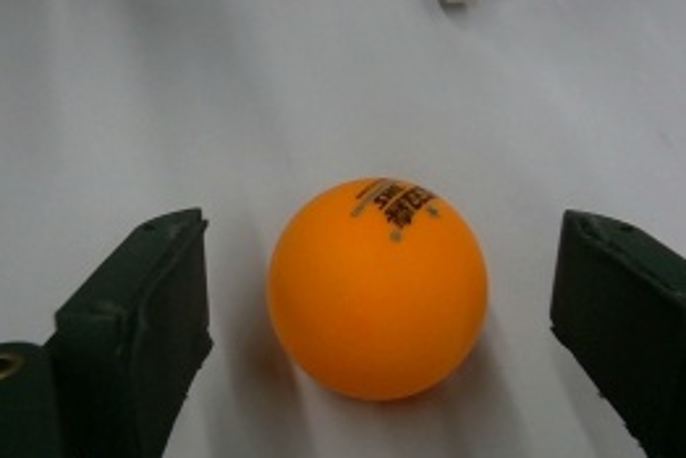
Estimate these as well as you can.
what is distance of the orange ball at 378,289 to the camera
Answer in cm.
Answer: around 8.8 cm
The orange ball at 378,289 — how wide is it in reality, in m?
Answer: around 0.038 m
